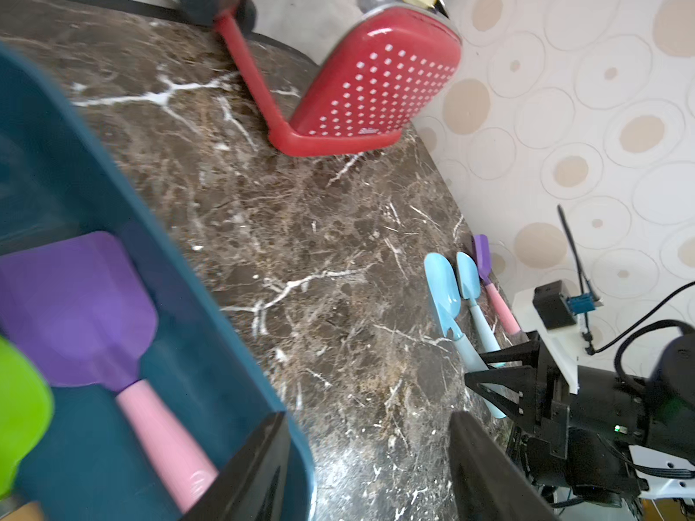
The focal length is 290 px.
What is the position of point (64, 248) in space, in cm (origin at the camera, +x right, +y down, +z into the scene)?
(-18.3, -0.7, 20.3)

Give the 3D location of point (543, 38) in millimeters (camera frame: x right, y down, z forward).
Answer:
(364, -385, 514)

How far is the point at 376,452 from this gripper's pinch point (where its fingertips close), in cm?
26.5

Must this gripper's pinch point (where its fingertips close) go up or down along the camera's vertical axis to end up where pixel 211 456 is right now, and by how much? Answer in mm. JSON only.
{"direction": "down", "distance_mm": 87}

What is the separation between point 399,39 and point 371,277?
25.5 centimetres

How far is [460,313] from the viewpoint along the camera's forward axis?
0.51 m

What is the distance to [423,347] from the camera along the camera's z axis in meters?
0.42

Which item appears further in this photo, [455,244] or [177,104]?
[455,244]

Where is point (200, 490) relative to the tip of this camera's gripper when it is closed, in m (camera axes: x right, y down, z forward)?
(-0.099, 0.086, 0.096)

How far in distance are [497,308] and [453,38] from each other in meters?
0.45

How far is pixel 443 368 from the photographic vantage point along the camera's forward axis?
0.43 m

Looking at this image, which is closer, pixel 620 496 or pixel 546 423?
pixel 546 423

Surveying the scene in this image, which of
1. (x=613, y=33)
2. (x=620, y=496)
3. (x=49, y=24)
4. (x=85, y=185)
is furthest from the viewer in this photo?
(x=613, y=33)

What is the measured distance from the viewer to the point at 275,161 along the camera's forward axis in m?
0.37

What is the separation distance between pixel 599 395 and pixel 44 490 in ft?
1.34

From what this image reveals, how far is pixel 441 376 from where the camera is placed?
1.379 feet

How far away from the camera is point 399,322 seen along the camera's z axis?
0.41 m

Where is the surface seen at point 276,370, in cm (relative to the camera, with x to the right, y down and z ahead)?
(-6.6, 9.8, 28.2)

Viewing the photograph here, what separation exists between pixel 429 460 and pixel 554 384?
6.98 inches

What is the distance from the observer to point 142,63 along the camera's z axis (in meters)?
0.31

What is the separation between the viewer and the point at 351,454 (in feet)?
0.97

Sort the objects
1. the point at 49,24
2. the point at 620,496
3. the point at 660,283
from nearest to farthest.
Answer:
the point at 49,24 → the point at 620,496 → the point at 660,283

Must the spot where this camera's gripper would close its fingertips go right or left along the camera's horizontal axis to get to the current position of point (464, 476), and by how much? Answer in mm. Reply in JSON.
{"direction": "right", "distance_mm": 26}

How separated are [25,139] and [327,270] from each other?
25.7 cm

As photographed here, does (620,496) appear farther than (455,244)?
No

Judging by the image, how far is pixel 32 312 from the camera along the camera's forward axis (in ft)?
0.61

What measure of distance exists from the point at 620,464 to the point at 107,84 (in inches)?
27.44
